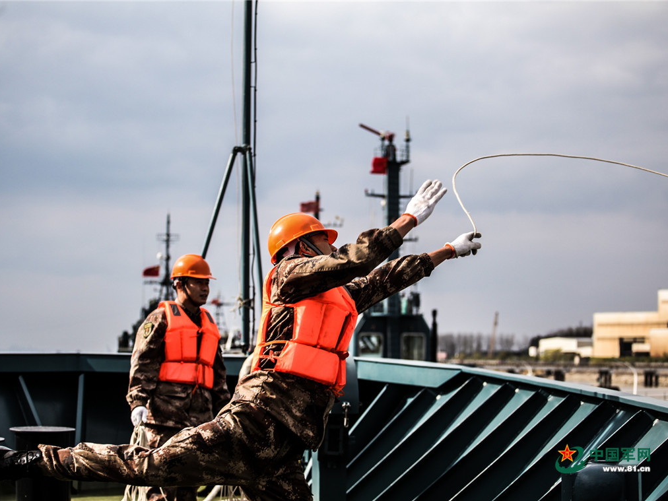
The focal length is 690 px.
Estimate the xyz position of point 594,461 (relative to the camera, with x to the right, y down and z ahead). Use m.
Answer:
(1.31, 1.06, 3.50)

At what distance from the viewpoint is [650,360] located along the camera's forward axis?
60.8 metres

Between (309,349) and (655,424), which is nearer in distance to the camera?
(309,349)

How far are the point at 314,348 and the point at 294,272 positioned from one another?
0.37m

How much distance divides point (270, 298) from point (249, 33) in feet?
24.6

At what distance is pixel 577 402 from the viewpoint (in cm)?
481

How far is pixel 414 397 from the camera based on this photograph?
6596mm

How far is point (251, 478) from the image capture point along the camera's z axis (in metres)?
3.19

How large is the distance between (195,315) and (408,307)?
30.5 meters

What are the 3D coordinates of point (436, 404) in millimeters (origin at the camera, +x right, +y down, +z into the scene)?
(919, 1384, 6227)

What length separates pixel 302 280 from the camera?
3079 millimetres

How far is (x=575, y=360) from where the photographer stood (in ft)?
229

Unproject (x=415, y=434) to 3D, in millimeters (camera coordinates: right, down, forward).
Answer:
(696, 1573, 5931)

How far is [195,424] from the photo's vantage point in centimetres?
500

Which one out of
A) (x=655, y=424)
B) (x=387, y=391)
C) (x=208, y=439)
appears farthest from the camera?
(x=387, y=391)

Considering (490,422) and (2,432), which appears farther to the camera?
(2,432)

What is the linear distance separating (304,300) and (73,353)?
5445mm

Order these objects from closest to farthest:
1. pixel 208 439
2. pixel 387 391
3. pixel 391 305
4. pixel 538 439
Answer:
1. pixel 208 439
2. pixel 538 439
3. pixel 387 391
4. pixel 391 305

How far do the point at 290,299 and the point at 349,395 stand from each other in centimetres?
199

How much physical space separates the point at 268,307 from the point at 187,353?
1.94 m

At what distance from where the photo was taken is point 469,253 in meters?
3.77

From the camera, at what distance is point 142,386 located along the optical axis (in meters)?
4.87
